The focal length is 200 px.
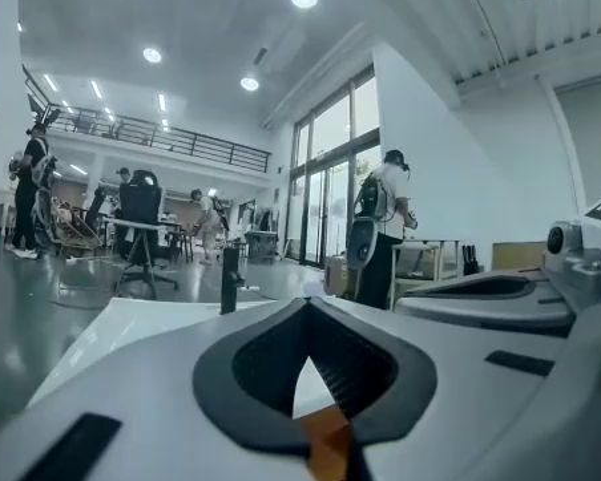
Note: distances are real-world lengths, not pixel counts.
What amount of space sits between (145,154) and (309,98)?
4.804 metres

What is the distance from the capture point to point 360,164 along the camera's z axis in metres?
3.544

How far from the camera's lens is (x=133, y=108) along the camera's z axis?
13.561 ft

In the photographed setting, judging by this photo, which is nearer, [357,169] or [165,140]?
[357,169]

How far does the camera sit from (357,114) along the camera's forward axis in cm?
360.7

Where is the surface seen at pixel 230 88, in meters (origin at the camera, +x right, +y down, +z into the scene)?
(-2.211, -4.604, 4.877)

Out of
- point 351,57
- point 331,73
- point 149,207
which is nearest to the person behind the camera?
point 149,207

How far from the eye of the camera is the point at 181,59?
12.090 feet

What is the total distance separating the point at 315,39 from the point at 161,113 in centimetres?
496.3

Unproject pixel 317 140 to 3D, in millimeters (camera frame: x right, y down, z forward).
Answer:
(440, -2630, 4817)

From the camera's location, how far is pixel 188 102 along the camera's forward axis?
16.111 feet

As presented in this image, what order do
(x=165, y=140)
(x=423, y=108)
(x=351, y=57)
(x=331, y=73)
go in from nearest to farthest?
(x=423, y=108) → (x=351, y=57) → (x=331, y=73) → (x=165, y=140)

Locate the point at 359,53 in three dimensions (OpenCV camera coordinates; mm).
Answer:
(1244, -3797, 2939)

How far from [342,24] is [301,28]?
906 mm

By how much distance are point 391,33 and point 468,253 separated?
7.247 ft

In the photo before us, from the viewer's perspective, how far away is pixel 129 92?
12.669ft

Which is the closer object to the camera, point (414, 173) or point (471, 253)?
point (471, 253)

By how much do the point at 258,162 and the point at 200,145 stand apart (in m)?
1.929

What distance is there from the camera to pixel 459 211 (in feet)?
6.140

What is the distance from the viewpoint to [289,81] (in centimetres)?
449.2

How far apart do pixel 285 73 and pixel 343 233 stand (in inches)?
177.46

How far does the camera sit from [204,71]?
4.188m

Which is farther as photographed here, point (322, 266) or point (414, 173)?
point (322, 266)
